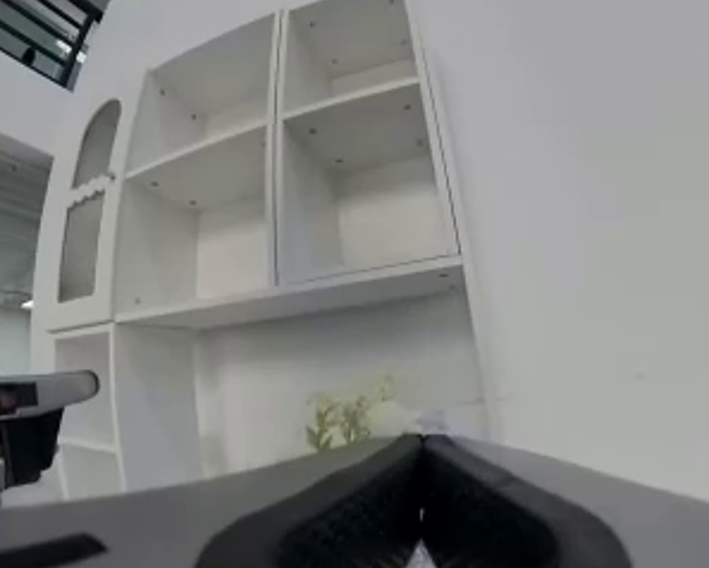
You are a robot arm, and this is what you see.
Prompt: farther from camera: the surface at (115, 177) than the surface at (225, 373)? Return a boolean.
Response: False

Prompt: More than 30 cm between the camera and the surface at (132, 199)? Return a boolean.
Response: True

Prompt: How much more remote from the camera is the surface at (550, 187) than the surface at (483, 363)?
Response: 19.2 cm.

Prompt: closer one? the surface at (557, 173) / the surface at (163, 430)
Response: The surface at (557, 173).

